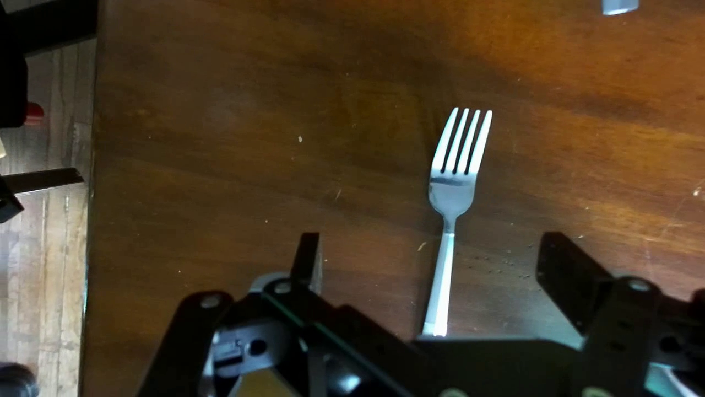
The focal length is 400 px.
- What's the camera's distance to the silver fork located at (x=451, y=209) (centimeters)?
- Somewhere near 24.4 cm.
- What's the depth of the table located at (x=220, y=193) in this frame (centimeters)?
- The camera is 24.3 cm from the table located at (x=220, y=193).
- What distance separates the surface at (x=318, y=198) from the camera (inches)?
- Roughly 9.6 in from the viewpoint.
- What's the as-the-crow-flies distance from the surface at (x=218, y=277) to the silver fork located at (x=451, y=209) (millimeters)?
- Close to 151 mm.
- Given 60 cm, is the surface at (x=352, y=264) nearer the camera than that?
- Yes
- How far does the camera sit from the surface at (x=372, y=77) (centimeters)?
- Maybe 22.8 cm.
